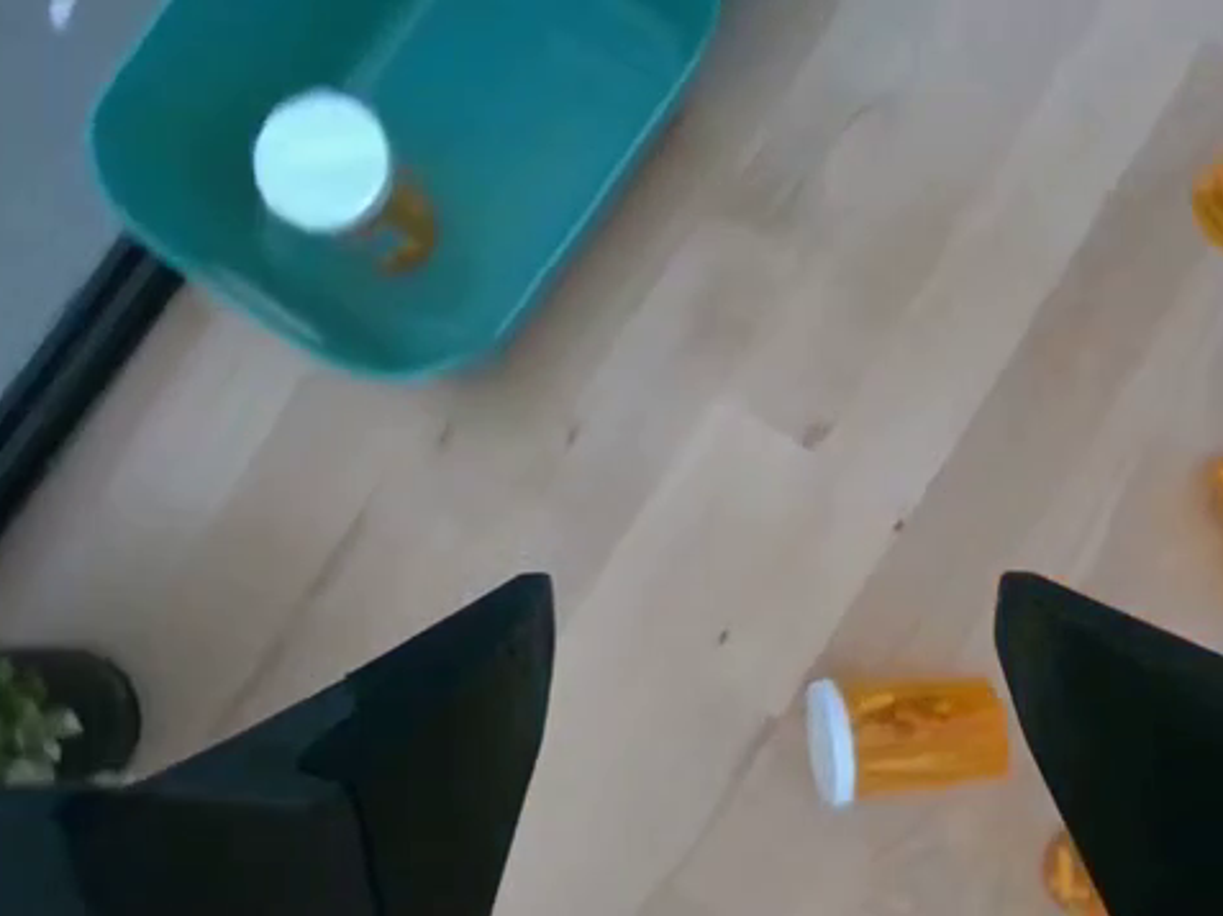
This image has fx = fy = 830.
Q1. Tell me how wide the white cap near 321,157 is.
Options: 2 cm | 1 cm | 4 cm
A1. 4 cm

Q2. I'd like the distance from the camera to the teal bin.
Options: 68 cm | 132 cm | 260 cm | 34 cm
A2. 34 cm

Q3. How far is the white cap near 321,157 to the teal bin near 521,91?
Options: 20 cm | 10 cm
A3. 10 cm

